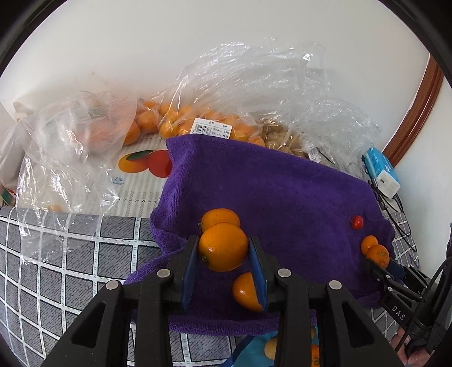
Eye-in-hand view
Seen from the reverse side of a transparent slide of this photo, which side of the small red fruit located at (356, 223) is the small orange fruit located at (223, 245) on: right or left? Right
If the camera had to face away from the purple towel located at (299, 204), which way would it rotate, right or left? Left
In a mirror-image copy of the picture, is the small orange fruit located at (223, 245) farther left than the small red fruit located at (356, 223)? No
If the small orange fruit located at (223, 245) were put where the smooth orange located at (222, 214) is and the smooth orange located at (222, 214) where the small orange fruit located at (223, 245) is, would the smooth orange located at (222, 214) be moving toward the camera? Yes
